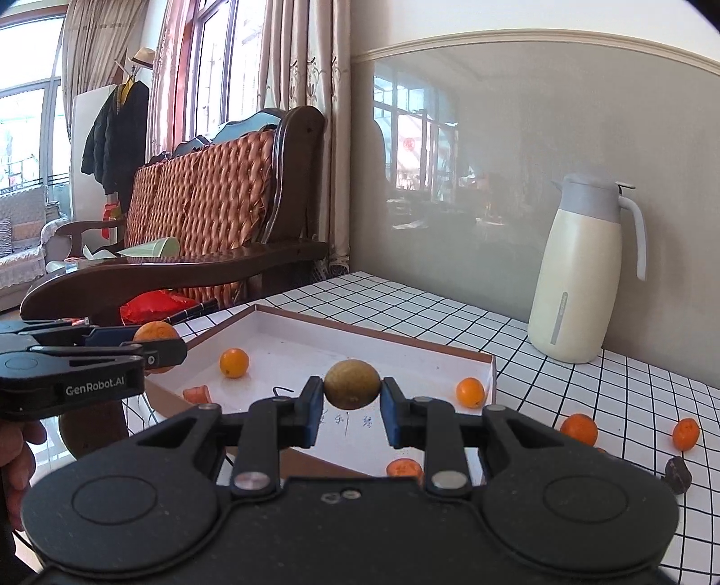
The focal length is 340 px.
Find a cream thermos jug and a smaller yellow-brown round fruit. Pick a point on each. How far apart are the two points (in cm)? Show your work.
Cream thermos jug: pixel (581, 275), depth ~ 38.3 cm
Smaller yellow-brown round fruit: pixel (352, 384), depth ~ 13.5 cm
Difference across the image ~ 32.3 cm
Depth difference = 38.3 - 13.5 = 24.8 cm
Total distance = sqrt(difference across the image**2 + depth difference**2) = sqrt(32.3**2 + 24.8**2) = 40.7 cm
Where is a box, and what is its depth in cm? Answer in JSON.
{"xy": [342, 332], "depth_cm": 42.8}
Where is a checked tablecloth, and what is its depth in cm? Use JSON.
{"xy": [585, 387], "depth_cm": 36.4}
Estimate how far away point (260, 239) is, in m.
0.75
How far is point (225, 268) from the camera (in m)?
0.61
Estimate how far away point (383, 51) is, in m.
0.63
